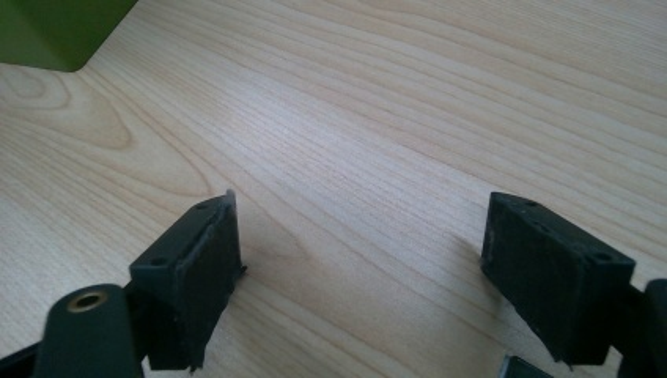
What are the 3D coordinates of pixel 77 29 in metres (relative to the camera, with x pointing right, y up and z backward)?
(-0.149, 0.093, -0.199)

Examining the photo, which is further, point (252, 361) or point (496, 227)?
point (252, 361)

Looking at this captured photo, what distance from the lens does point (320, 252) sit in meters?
0.14

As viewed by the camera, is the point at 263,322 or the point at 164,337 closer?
the point at 164,337

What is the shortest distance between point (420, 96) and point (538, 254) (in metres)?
0.12

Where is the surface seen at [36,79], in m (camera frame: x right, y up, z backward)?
(-0.175, 0.064, -0.201)

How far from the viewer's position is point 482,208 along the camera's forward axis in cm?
14.6

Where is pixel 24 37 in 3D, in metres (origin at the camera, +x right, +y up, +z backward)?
(-0.166, 0.081, -0.183)

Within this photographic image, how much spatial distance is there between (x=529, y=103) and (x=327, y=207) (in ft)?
0.37

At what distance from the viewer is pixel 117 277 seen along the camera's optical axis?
14.2 cm

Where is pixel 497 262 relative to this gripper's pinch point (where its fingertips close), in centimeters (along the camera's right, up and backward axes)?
(3.7, -1.4, 1.7)

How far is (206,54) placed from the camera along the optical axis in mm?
201

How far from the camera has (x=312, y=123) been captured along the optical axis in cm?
17.2

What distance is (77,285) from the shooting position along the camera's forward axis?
14.1 cm

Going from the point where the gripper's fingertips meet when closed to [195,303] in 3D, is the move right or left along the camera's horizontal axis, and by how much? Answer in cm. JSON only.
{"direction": "left", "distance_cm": 3.8}

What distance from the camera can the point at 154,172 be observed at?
165 mm

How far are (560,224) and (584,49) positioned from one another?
0.16 m

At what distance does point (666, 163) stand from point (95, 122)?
0.910ft

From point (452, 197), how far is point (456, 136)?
33 mm

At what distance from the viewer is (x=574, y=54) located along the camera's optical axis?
183 millimetres

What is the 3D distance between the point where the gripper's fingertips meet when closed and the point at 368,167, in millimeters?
50

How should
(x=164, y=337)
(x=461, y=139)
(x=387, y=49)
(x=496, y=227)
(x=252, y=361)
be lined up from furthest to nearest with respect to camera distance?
(x=387, y=49) → (x=461, y=139) → (x=252, y=361) → (x=496, y=227) → (x=164, y=337)

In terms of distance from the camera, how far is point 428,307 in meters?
0.13

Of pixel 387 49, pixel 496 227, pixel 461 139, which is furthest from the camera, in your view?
pixel 387 49

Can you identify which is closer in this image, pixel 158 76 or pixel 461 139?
pixel 461 139

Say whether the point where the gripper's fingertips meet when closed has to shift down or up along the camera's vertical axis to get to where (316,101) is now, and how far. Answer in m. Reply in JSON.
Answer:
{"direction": "up", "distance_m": 0.052}

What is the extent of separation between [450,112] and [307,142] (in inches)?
2.86
